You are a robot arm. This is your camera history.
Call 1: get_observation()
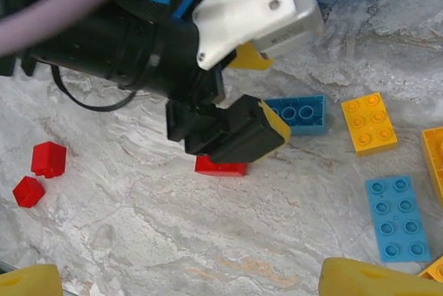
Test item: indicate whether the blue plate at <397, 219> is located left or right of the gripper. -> right
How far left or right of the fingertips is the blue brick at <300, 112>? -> 4.2 inches right
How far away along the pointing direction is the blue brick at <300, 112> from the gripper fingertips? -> approx. 8.8 inches
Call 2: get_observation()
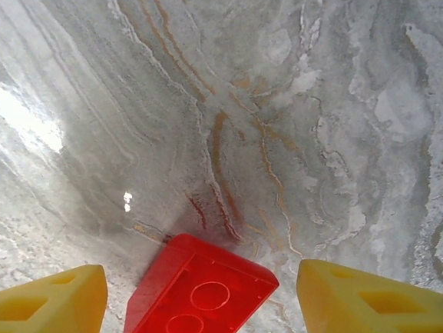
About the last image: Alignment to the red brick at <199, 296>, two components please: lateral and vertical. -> 0.0 inches left and 0.2 inches down
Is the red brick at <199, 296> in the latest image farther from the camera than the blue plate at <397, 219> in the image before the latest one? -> nope
